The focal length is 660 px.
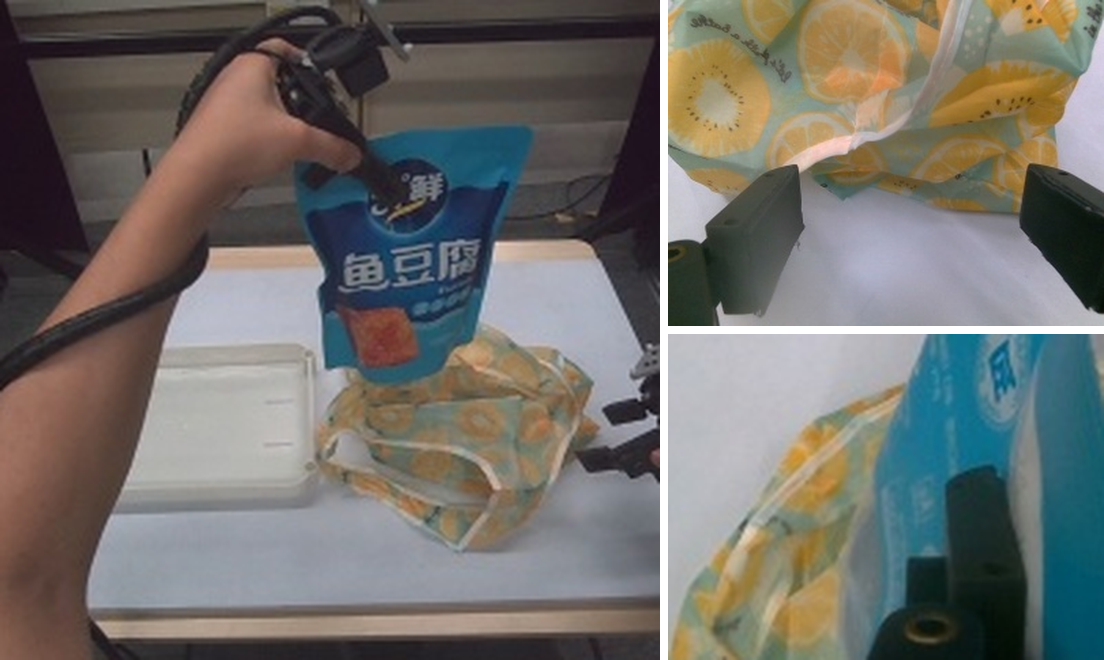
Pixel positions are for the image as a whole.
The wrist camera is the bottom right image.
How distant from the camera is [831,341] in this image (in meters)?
0.50

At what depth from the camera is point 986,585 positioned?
0.08 meters

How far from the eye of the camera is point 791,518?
340 millimetres

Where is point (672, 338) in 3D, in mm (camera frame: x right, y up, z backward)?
(-158, 118, -500)

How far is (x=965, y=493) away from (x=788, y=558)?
9.54 inches

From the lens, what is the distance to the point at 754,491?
46.2 cm

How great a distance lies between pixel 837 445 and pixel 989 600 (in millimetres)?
277

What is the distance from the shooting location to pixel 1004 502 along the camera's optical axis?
0.334 ft

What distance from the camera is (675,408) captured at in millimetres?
482

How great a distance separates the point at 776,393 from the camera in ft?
1.59

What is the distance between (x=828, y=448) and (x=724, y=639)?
10.9 centimetres

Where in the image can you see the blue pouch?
(1053, 420)

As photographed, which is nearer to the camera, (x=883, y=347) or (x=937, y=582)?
(x=937, y=582)

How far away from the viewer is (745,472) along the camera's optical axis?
0.47 meters

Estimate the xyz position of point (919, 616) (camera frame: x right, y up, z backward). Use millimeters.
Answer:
(4, -13, -75)
